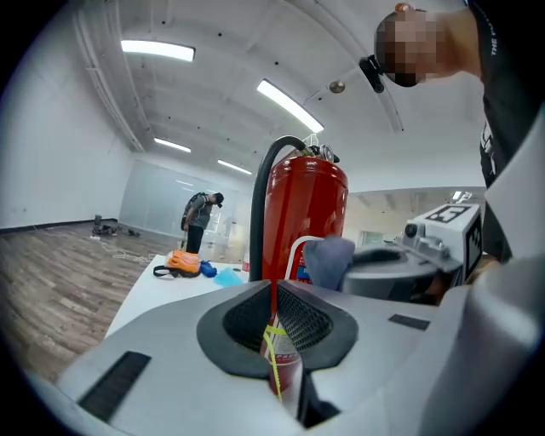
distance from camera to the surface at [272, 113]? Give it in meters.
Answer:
approximately 2.582 m
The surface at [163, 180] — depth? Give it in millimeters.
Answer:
approximately 3595 mm
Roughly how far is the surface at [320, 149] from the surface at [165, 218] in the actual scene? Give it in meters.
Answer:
approximately 5.064 m
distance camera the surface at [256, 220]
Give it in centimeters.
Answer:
approximately 12.8 cm
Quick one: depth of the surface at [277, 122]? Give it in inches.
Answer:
approximately 111.1 in
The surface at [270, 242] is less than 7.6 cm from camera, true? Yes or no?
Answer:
no
